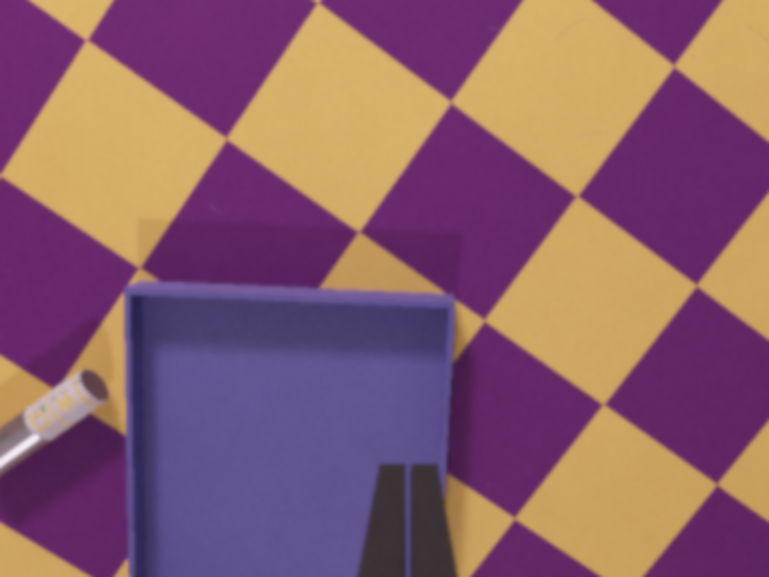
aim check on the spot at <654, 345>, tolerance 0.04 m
No.

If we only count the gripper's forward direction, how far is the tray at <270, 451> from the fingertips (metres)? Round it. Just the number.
0.13

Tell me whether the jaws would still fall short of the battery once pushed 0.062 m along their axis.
Yes.

